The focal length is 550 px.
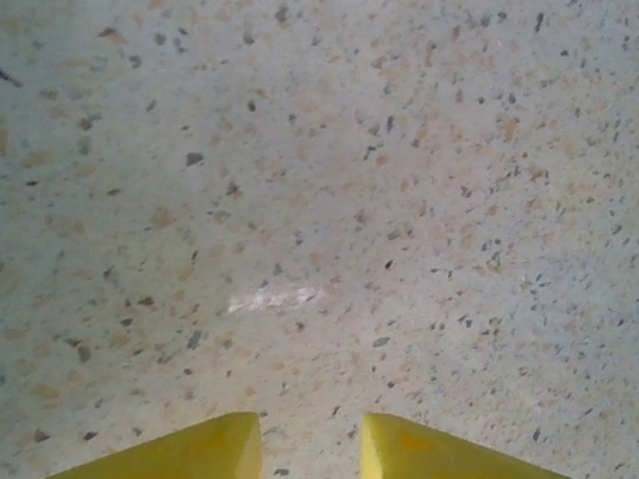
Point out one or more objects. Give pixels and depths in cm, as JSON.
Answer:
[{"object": "speckled table", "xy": [276, 112], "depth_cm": 9.9}]

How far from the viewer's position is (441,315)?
141 millimetres

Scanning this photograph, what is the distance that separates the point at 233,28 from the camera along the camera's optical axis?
9.0 centimetres

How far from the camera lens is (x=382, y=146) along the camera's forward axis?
11.4 centimetres

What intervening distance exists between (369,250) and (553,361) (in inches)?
3.61

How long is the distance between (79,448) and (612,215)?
156 millimetres

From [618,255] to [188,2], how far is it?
0.504 ft

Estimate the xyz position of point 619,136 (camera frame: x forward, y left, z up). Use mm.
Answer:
(157, -85, 29)

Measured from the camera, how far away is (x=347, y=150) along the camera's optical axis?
110 millimetres

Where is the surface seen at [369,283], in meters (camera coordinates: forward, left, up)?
(0.125, -0.011, -0.010)

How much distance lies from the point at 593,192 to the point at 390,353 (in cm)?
7.7

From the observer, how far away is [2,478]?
9.4 cm

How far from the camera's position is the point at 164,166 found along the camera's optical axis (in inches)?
3.60

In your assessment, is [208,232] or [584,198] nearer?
[208,232]

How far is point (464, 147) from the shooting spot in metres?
0.126

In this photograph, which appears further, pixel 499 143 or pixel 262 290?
pixel 499 143

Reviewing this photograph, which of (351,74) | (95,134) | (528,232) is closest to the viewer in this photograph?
(95,134)

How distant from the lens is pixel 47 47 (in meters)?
0.077
